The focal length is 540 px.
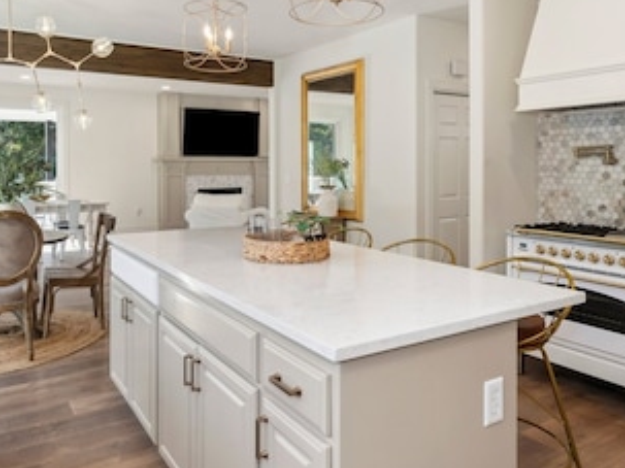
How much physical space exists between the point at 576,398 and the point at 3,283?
3607 mm

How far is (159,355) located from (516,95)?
9.37 ft

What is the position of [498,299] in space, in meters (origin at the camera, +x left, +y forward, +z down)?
(-0.56, 1.70, 0.19)

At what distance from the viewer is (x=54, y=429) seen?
284 cm

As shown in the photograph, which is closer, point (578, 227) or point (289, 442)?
point (289, 442)

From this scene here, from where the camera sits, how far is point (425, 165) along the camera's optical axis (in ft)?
16.0

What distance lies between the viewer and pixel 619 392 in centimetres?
335

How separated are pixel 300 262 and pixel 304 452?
918 millimetres

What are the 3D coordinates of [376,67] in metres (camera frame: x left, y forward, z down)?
(-0.62, 5.19, -1.67)

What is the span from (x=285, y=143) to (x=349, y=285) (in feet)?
16.1

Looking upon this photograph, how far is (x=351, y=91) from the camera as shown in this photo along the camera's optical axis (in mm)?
5670

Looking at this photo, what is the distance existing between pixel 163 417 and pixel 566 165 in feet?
9.93

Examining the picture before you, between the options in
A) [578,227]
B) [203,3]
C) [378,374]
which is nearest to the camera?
[378,374]

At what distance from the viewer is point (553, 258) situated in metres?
3.28

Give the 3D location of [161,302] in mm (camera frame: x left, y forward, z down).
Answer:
(638, 2309, 271)

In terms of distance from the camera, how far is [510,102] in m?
3.66

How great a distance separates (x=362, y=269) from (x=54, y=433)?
5.94 feet

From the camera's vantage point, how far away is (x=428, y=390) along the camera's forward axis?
150cm

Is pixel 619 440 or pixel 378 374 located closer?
pixel 378 374

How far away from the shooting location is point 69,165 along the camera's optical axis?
851cm

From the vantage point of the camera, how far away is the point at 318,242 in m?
2.34

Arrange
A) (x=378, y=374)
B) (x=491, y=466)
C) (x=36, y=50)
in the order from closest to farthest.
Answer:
(x=378, y=374) → (x=491, y=466) → (x=36, y=50)

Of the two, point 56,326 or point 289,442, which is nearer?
point 289,442
